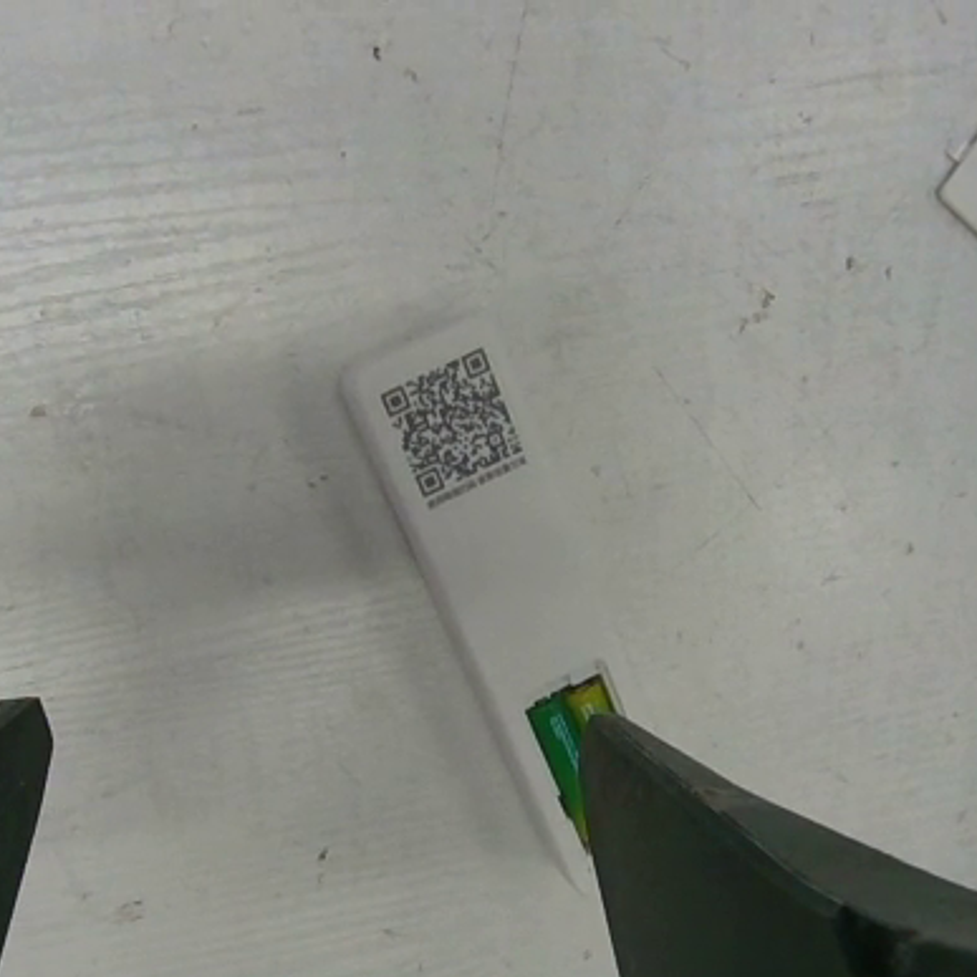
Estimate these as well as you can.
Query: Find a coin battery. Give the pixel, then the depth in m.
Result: I can't spot any coin battery.
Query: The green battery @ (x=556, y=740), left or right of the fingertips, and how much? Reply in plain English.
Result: The left/right displacement of the green battery @ (x=556, y=740) relative to the tool tip is 0.06 m to the right.
